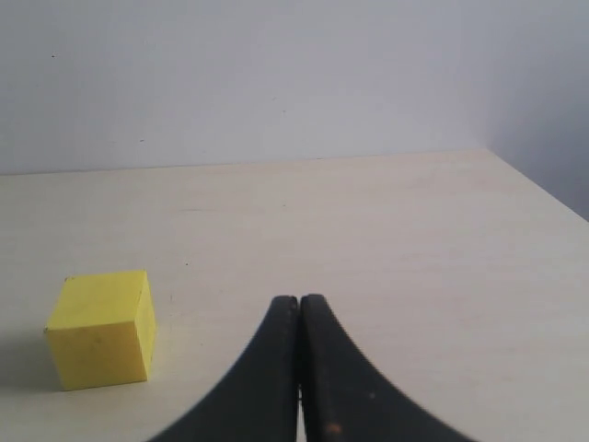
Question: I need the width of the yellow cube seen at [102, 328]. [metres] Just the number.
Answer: 0.074

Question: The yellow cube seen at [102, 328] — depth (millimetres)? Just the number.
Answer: 297

